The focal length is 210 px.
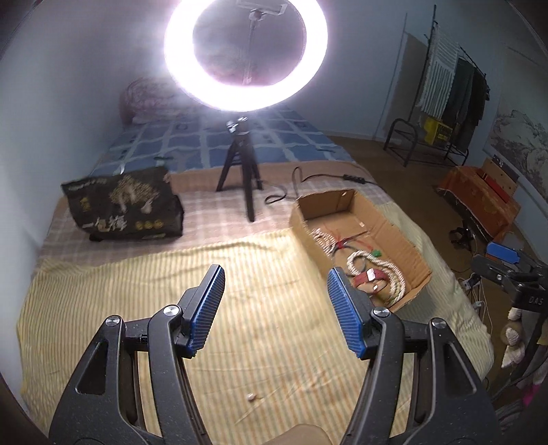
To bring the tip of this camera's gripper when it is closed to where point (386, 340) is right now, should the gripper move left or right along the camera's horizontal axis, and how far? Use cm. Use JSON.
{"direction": "right", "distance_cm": 3.9}

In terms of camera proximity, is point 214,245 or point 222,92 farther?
point 214,245

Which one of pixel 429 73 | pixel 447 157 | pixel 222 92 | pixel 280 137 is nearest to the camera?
pixel 222 92

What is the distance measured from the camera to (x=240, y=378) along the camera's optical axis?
21.3cm

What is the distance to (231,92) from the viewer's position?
0.978ft

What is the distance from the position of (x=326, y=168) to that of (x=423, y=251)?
1.251 ft

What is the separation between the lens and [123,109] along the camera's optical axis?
776 mm

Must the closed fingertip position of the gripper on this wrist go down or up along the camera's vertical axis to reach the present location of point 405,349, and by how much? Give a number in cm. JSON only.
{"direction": "down", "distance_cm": 1.8}

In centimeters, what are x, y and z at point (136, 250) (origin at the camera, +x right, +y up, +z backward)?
(-26.0, -6.4, -33.4)

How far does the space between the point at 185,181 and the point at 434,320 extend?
549 millimetres

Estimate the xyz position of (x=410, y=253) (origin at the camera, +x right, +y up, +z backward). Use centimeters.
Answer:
(26.3, -7.1, -34.2)

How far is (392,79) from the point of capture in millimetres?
1553

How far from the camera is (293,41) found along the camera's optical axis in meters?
0.26

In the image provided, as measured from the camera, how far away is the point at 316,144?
2.719ft

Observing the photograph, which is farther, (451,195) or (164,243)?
(451,195)

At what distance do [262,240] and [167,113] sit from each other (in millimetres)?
927

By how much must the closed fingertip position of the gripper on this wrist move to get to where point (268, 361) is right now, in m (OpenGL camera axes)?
(-0.007, -0.161, -0.105)

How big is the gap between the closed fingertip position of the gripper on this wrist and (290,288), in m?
0.21

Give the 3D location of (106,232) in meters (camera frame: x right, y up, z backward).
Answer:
(-0.330, -0.032, -0.318)

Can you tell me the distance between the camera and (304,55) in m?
0.28

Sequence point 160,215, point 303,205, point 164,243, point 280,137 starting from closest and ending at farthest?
point 160,215 → point 164,243 → point 303,205 → point 280,137

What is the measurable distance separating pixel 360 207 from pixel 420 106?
176.0 centimetres

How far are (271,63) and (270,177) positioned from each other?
0.32 m

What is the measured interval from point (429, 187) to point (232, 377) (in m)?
1.89

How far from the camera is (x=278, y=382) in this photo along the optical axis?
215 millimetres

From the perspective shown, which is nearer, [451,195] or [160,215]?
[160,215]

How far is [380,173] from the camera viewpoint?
4.779 ft
